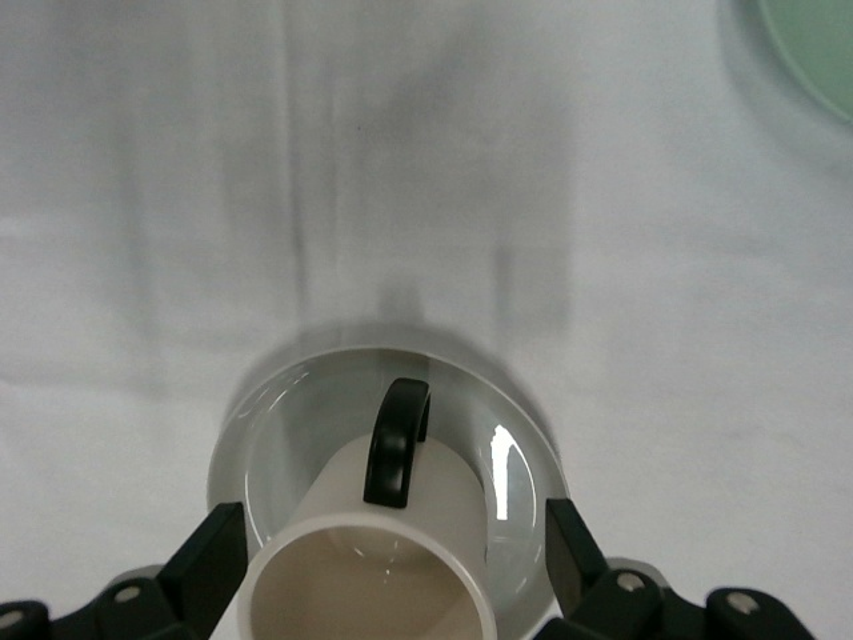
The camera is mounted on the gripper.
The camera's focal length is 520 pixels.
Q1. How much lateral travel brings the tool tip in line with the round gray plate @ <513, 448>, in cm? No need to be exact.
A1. right: 5 cm

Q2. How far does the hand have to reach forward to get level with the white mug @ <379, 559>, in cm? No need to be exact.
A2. 9 cm

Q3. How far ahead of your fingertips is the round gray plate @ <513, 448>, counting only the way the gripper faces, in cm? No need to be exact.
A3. 9 cm

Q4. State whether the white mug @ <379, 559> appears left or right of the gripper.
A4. left

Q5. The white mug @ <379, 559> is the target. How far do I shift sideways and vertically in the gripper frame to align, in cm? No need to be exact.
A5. left: 1 cm, down: 7 cm

